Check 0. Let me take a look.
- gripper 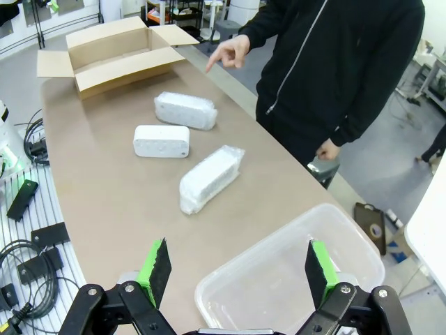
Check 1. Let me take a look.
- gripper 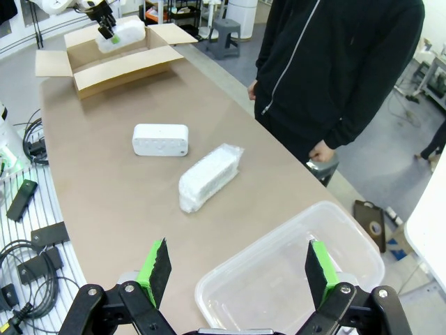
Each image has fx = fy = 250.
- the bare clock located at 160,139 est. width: 7.9 cm.
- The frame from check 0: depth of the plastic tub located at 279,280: 47.6 cm.
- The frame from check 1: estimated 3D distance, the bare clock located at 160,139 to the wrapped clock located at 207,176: 15.8 cm.
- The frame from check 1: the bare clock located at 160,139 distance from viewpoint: 57.9 cm.
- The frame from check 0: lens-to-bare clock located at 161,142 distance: 58.2 cm.
